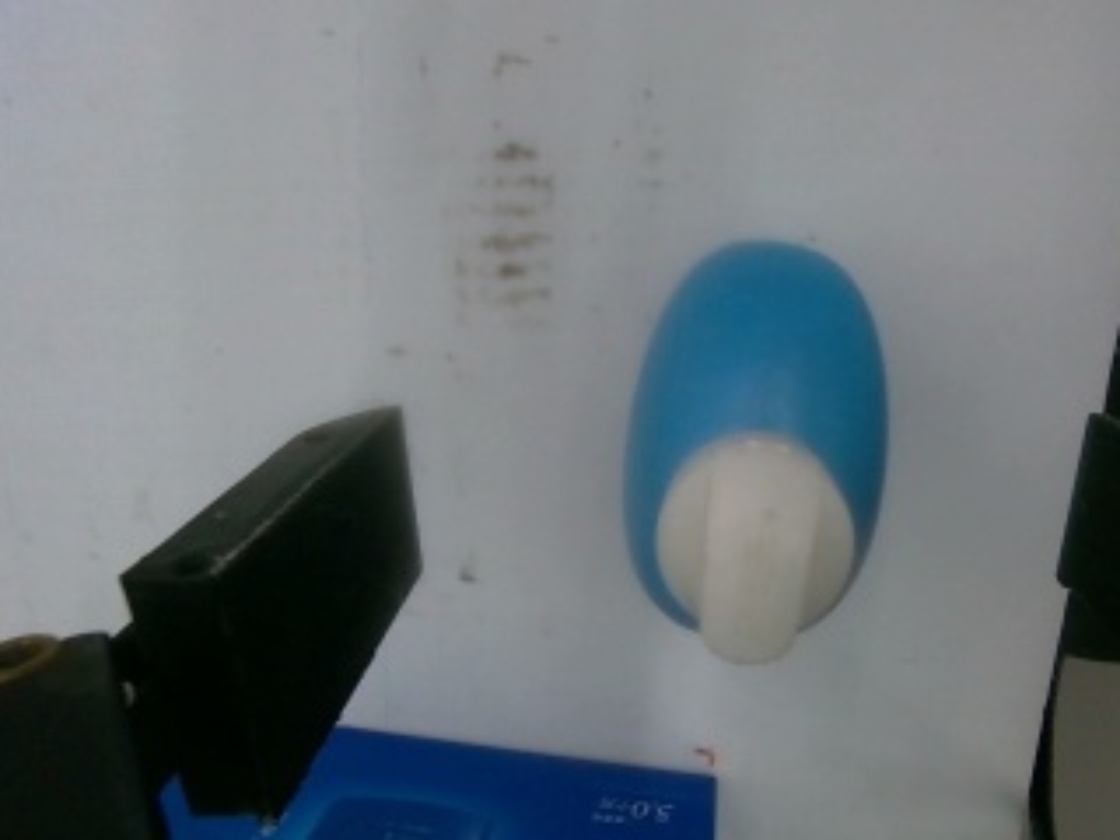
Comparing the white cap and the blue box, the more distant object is the blue box.
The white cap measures 3.1 cm across.
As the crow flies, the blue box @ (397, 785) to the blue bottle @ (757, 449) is 28.5 cm.
